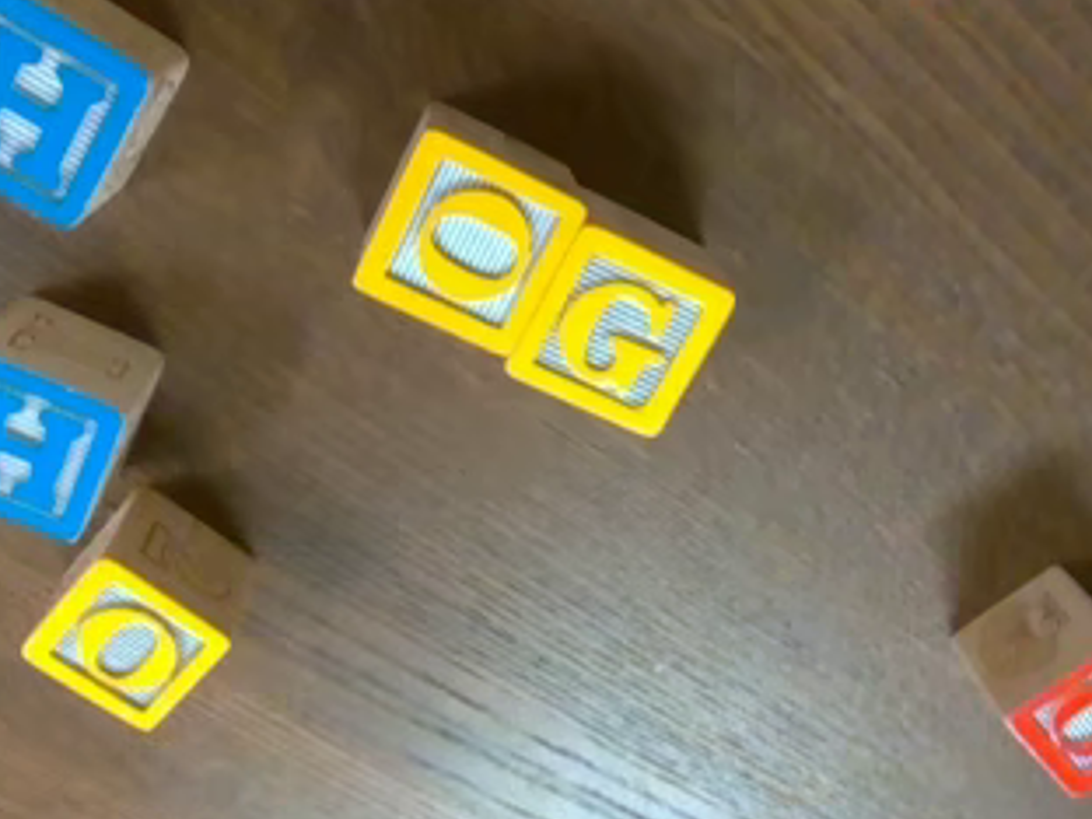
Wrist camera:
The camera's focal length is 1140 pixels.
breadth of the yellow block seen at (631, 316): 32 mm
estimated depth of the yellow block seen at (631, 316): 198 mm
